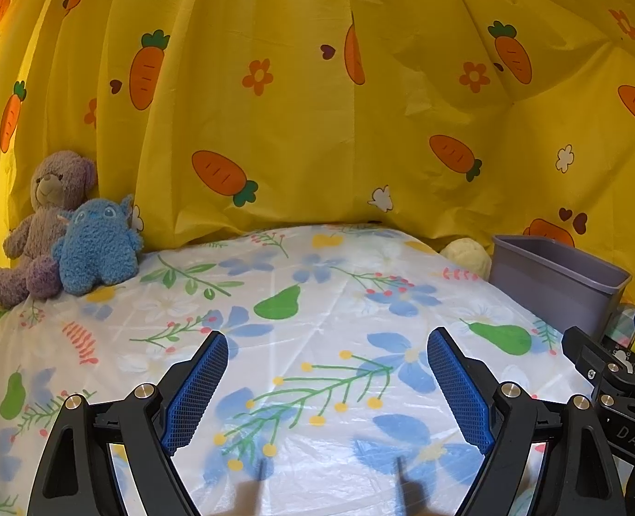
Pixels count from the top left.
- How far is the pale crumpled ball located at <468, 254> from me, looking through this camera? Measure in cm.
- The pale crumpled ball located at <468, 254> sits 53.9 cm from the camera.
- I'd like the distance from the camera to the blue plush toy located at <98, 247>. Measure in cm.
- From the lens, the blue plush toy located at <98, 247> is about 39.3 cm away.
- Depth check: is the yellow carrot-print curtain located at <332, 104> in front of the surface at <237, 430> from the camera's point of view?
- no
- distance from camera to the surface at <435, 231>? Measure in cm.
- The surface at <435, 231> lies at roughly 66.5 cm from the camera.
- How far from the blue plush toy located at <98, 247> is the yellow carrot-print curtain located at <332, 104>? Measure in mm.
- The distance separating the yellow carrot-print curtain located at <332, 104> and the blue plush toy located at <98, 247> is roughly 500 mm.
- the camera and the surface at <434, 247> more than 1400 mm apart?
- no
